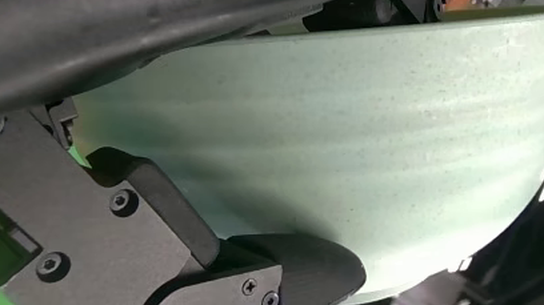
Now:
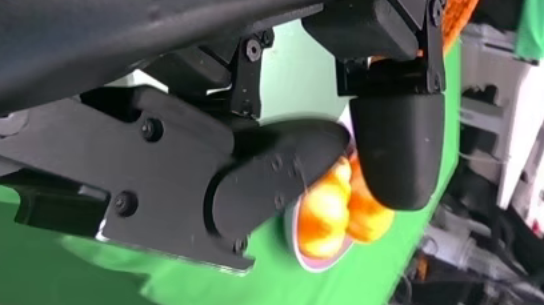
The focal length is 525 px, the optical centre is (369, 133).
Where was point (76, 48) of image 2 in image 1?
on the gripper
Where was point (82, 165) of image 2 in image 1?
on the gripper
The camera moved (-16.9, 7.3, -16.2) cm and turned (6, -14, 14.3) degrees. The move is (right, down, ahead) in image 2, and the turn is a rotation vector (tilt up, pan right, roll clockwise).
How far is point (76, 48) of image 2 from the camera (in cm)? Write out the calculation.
Same point in image 1: it moves with the camera, so can't triangulate
Depth by eye ~ 5.5 cm
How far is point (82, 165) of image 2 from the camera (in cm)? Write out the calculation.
Same point in image 1: it moves with the camera, so can't triangulate
Depth by eye ~ 7.2 cm
